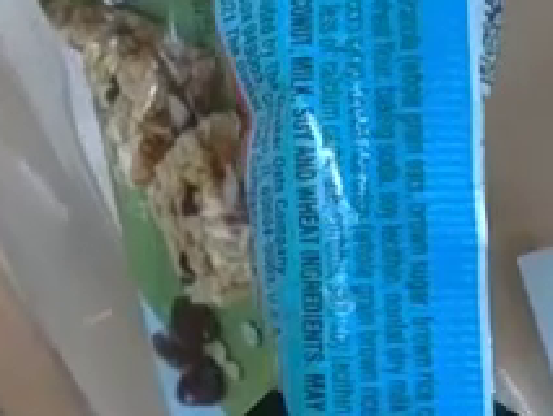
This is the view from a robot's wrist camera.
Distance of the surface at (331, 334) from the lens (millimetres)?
83 millimetres
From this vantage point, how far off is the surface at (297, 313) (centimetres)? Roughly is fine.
8 centimetres
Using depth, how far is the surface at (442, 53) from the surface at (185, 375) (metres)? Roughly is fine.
0.07 metres
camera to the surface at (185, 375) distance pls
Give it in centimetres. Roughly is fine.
13 centimetres
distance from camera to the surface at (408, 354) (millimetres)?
81 millimetres
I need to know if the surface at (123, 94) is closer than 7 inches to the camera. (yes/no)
yes
